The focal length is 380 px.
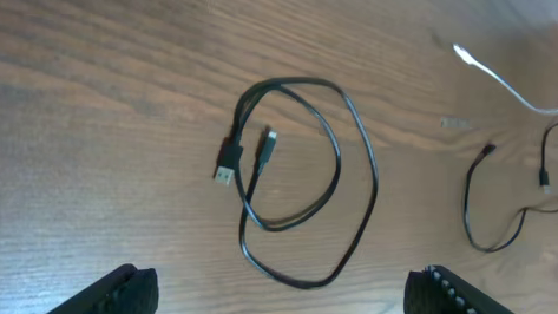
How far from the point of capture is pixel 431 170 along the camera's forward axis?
0.488 meters

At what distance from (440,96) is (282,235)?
0.297 meters

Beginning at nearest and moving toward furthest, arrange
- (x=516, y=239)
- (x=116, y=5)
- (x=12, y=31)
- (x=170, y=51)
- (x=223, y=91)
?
(x=12, y=31) → (x=116, y=5) → (x=170, y=51) → (x=223, y=91) → (x=516, y=239)

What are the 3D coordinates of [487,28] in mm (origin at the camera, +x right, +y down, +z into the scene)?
(319, -195, 574)

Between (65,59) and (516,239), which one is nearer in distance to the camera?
(65,59)

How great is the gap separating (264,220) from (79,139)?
0.528 ft

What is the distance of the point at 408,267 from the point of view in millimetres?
464

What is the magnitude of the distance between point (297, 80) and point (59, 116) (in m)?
0.197

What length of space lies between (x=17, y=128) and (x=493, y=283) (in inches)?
25.81

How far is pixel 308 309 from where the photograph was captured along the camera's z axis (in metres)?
0.370

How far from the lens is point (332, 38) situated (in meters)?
0.379

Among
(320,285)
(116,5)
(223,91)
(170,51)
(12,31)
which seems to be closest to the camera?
(12,31)

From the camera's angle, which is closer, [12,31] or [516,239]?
[12,31]

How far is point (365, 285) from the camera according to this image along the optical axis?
1.370 feet

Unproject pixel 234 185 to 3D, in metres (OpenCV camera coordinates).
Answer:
(-0.037, 0.024, 0.317)

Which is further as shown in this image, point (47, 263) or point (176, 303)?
point (176, 303)

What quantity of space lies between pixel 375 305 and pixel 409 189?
0.140 meters

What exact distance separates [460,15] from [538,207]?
40.8cm

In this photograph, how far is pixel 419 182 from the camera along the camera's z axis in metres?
0.474

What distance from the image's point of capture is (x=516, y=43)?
0.634m

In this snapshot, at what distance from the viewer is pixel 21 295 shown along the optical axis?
0.232m

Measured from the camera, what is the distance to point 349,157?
0.399 m

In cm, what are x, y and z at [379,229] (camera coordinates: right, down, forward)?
(11.3, 8.1, 42.9)
